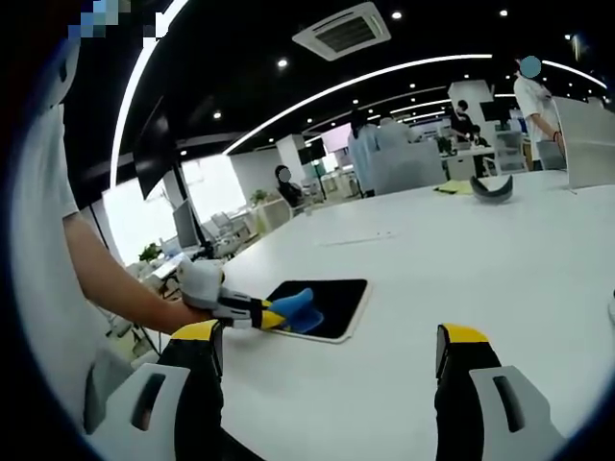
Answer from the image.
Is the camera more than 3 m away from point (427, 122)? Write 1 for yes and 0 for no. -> 1
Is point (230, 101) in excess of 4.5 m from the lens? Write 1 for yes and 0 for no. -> 0
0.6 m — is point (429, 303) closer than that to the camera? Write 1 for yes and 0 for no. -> 1
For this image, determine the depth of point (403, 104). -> Approx. 5.07 m
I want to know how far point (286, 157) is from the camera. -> Approx. 5.75 m
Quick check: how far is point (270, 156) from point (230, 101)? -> Approx. 3.17 m
